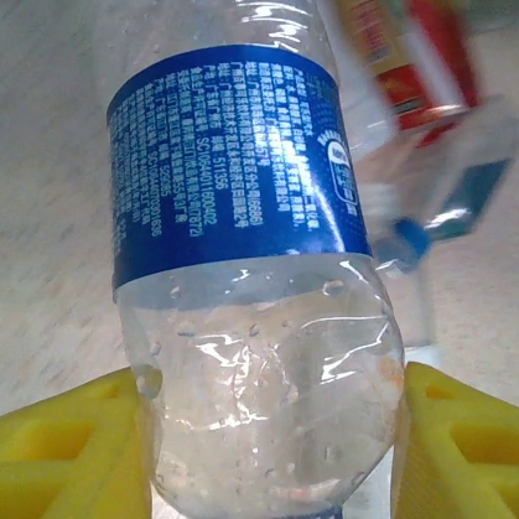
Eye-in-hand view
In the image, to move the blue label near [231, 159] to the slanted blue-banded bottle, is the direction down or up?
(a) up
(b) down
b
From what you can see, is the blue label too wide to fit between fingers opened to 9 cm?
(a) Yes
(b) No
b
